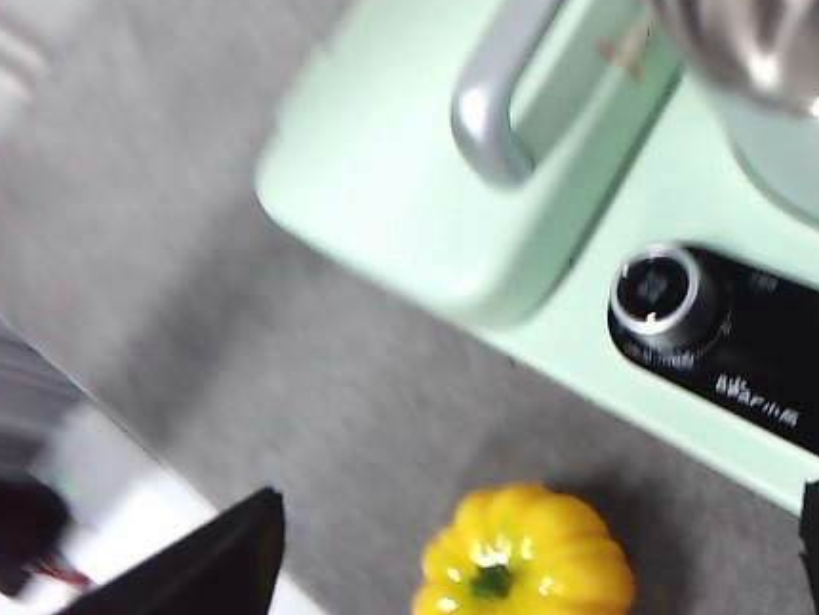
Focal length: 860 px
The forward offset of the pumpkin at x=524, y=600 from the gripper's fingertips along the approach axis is 139mm.
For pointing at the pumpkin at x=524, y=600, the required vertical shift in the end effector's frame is down.
